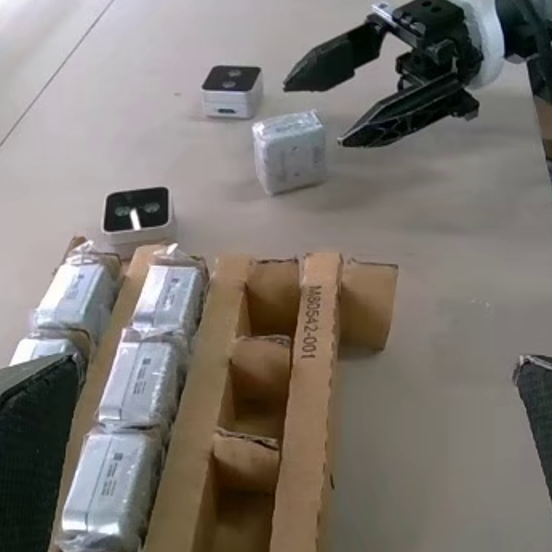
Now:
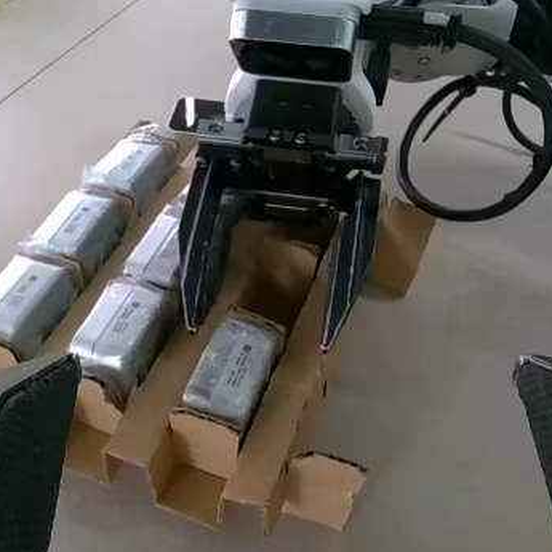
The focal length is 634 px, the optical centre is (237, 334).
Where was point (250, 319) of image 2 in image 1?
[239, 441]
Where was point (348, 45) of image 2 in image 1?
moved
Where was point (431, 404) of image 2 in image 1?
[441, 467]
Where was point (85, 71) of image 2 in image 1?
[5, 185]
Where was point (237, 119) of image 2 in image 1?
moved
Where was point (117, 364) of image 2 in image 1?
[116, 530]
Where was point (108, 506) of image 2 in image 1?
out of view
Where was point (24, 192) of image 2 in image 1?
out of view
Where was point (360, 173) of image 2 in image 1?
moved
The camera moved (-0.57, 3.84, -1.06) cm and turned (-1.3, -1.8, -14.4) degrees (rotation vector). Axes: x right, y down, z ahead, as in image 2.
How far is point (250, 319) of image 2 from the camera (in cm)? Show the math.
Same point in image 1: (239, 441)
Lens distortion: small
Without the rotation = (239, 441) rotated by (1.3, 1.8, 14.4) degrees = (234, 426)
Shift in y = 426 - 319 = 107 px
Pixels from centre = 426 - 334 = 92 px
Depth = (focal length × move down - pixels from centre × move ahead) / shift = (634 × 3.84 - 92 × (-1.06)) / 107 = (2434.56 - (-97.52)) / 107 = 2532.08 / 107 = 23.7 cm
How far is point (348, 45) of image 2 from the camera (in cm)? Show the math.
Same point in image 1: it moved, so can't triangulate
Depth by eye ≈ 19.5 cm
